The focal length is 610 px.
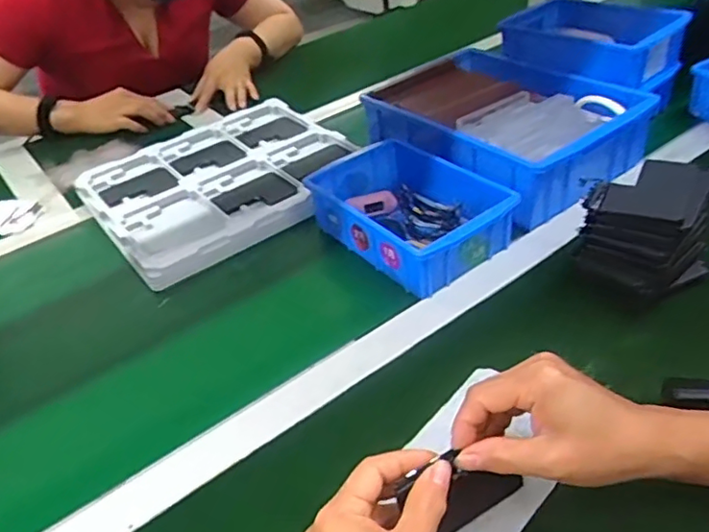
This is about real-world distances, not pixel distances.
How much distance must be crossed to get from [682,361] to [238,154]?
591 millimetres

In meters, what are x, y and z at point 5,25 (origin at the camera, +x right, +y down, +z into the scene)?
(-0.558, -0.385, 0.967)

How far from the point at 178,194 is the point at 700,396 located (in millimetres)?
607

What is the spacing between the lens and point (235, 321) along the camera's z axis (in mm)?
694

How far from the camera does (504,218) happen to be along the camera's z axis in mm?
605

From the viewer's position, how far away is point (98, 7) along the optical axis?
3.296ft

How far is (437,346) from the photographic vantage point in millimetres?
538

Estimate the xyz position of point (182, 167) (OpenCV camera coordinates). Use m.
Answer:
(-0.234, -0.134, 0.821)

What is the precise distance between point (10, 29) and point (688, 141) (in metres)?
1.033

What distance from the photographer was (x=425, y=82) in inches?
33.82

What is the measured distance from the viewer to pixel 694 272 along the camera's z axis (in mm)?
559

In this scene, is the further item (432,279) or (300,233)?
(300,233)

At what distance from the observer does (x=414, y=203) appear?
69.4cm

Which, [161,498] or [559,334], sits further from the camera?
[559,334]

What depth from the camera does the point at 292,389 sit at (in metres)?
0.516

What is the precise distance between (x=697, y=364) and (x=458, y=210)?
27.2 cm

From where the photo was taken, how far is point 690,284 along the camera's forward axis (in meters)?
0.552

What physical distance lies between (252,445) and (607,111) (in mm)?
557

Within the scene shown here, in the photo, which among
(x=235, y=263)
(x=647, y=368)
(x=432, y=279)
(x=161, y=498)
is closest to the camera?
(x=161, y=498)

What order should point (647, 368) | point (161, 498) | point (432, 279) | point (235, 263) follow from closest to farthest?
point (161, 498)
point (647, 368)
point (432, 279)
point (235, 263)

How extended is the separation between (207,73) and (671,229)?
838 millimetres

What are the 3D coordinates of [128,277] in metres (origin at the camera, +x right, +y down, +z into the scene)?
(-0.245, 0.012, 0.655)

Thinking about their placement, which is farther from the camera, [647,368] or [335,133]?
[335,133]
